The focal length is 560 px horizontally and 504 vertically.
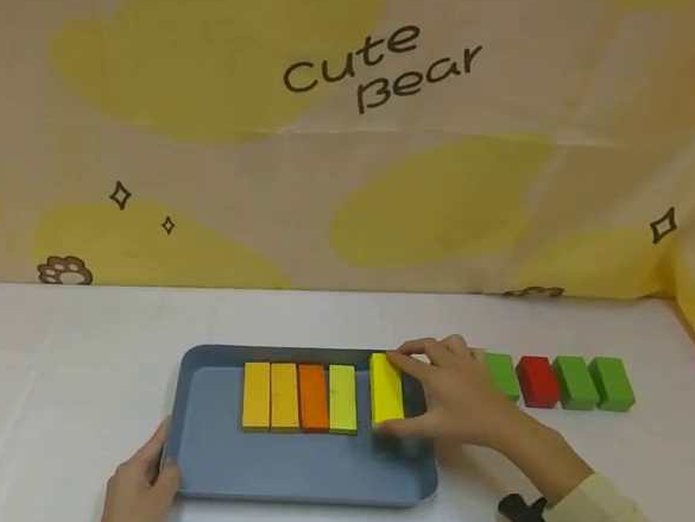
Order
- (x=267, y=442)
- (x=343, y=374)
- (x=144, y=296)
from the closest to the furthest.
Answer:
(x=267, y=442), (x=343, y=374), (x=144, y=296)

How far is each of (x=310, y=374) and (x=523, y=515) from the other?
259 mm

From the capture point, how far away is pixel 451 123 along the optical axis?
59.7 centimetres

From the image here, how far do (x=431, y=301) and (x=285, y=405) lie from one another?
275 mm

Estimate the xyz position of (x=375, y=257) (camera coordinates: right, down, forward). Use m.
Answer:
(0.032, -0.004, 0.726)

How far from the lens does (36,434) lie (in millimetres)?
568

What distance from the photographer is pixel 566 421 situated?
2.165 ft

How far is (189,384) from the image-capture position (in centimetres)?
64.2

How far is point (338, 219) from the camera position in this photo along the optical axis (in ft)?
2.232

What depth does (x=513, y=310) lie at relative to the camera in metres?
0.775

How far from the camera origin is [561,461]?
48.9 centimetres

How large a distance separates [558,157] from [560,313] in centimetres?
25.3

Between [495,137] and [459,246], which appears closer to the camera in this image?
[495,137]

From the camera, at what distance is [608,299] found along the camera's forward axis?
804 mm

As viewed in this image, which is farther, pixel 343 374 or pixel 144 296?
pixel 144 296

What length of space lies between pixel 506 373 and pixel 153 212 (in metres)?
0.463

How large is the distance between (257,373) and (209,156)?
11.05 inches

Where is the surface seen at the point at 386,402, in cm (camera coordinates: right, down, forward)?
(3.8, 16.1, 58.4)

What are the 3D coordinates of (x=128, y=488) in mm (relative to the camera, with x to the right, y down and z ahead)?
(-200, 231, 484)

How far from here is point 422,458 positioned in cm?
60.0

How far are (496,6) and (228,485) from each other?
0.558 m

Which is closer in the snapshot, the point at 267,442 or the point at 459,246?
the point at 267,442

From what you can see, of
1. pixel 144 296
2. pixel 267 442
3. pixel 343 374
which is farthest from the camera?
pixel 144 296
